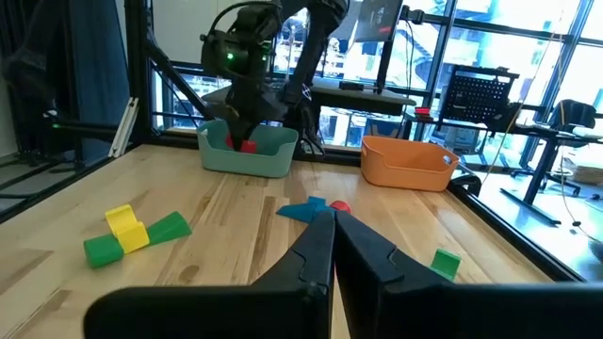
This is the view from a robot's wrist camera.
Which direction along each gripper axis, and how far, to get the fingertips on the green block at pixel column 171, row 229, in centimeters? -> 19cm left, 15cm down and 24cm forward
